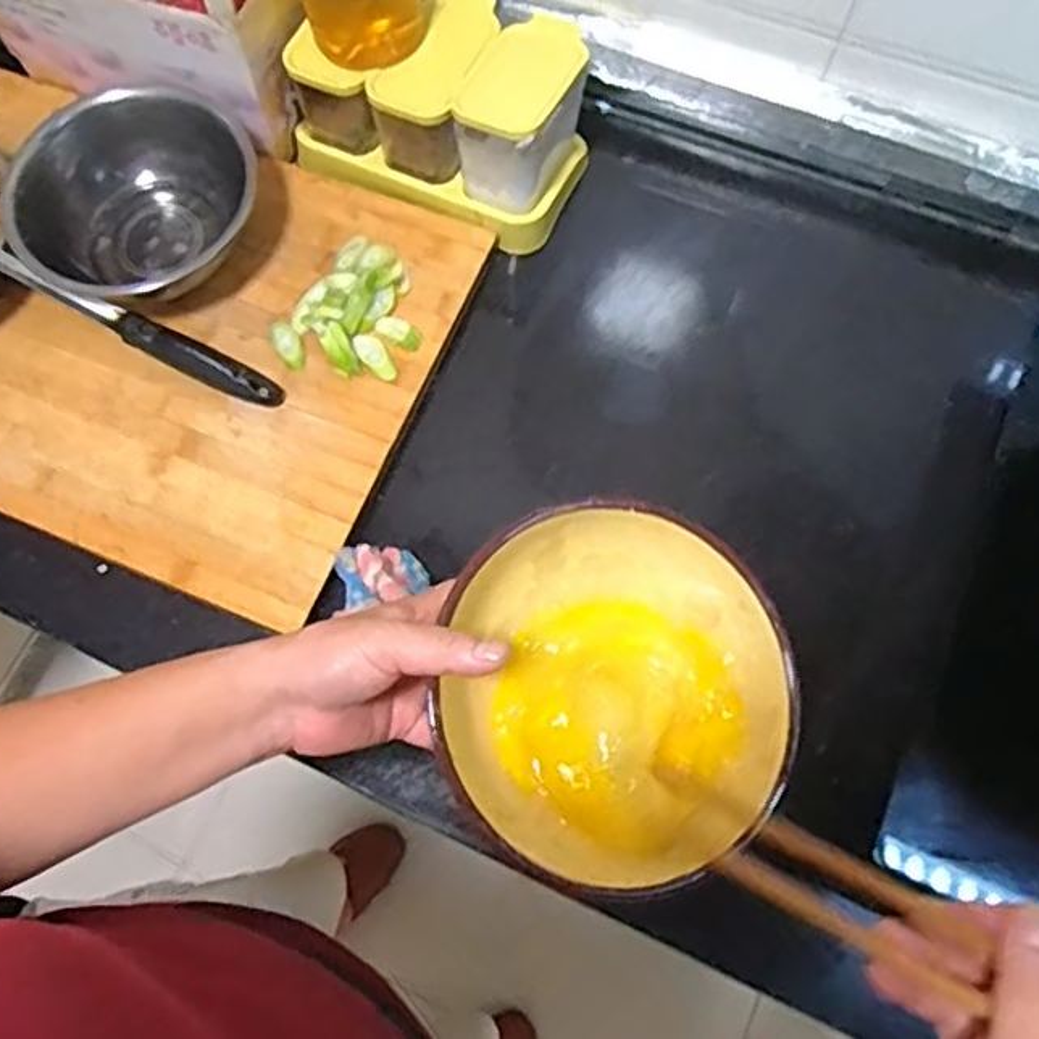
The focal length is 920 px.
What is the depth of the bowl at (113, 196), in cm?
67.6
